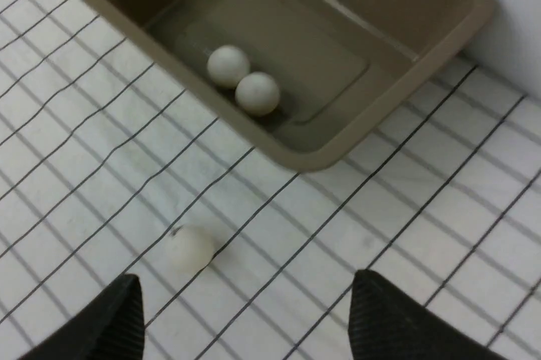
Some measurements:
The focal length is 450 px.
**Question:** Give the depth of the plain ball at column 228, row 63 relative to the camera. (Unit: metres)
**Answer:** 0.423 m.

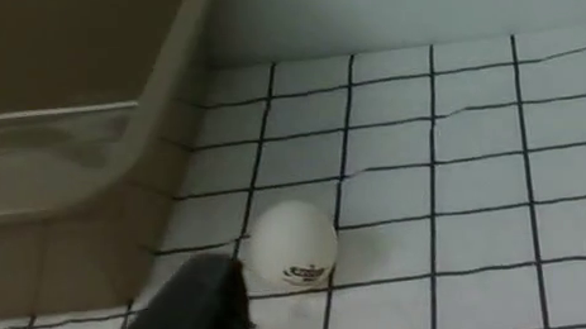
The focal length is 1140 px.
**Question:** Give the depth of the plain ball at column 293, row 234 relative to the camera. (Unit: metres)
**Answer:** 0.519 m.

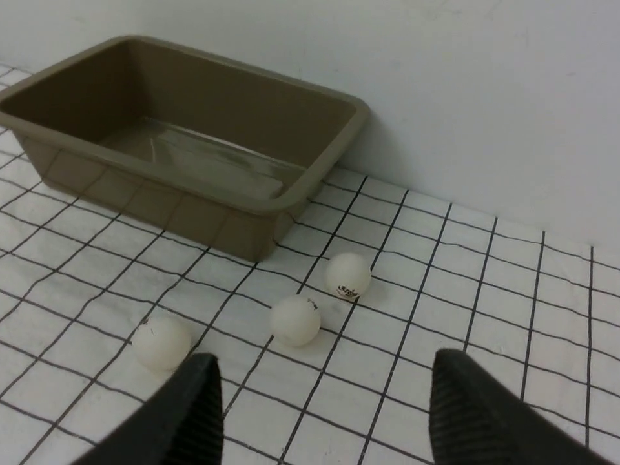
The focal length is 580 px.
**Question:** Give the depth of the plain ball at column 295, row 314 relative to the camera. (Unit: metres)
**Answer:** 0.410 m.

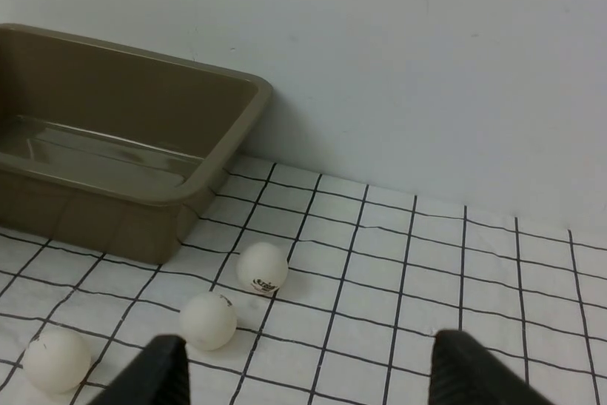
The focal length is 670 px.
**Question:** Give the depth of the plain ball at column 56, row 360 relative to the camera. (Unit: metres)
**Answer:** 0.425 m.

